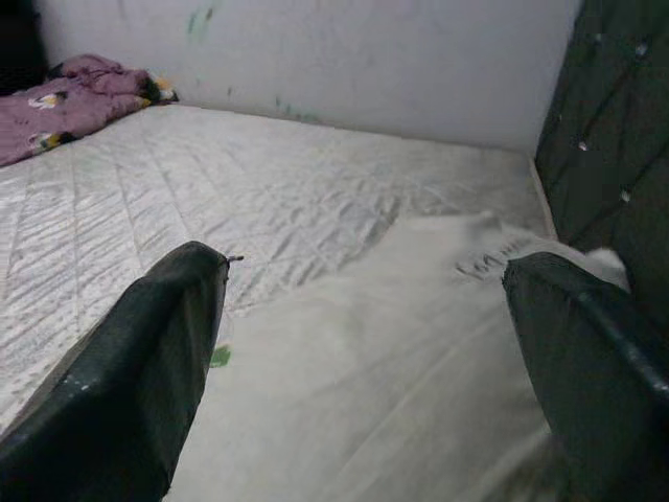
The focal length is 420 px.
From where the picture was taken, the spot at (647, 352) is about 0.062 meters away.
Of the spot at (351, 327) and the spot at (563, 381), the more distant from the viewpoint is the spot at (351, 327).
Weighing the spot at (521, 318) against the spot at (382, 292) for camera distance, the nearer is the spot at (521, 318).
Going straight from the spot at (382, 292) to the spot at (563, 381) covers 0.349 meters.
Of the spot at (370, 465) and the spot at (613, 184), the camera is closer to the spot at (370, 465).
